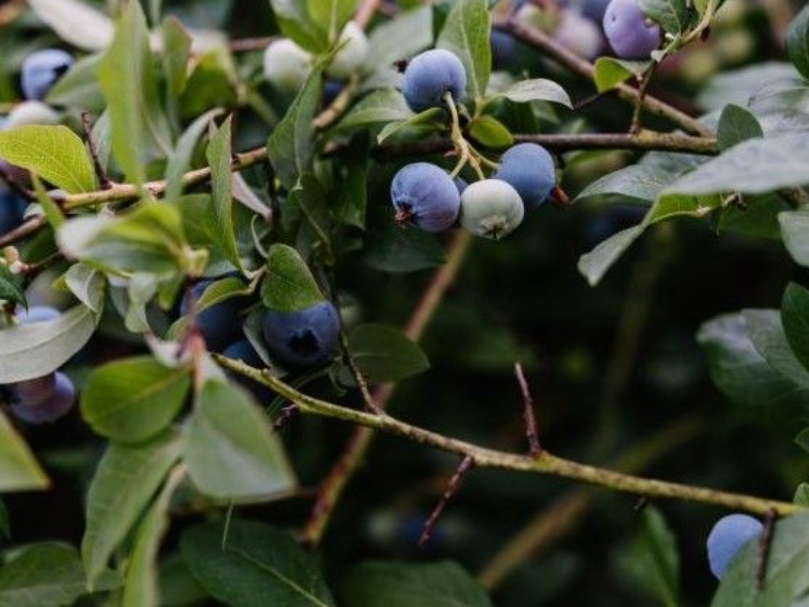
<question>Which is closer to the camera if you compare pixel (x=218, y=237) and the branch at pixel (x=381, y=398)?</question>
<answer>Pixel (x=218, y=237).</answer>
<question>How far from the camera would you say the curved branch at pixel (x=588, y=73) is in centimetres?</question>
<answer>Approximately 36.3 cm.</answer>
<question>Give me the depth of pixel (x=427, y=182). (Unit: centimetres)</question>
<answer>Approximately 31.9 cm.</answer>
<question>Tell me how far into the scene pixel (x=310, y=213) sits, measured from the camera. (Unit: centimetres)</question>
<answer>Approximately 33.3 cm.</answer>
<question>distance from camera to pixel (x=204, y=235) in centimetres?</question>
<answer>Approximately 31.0 cm.</answer>
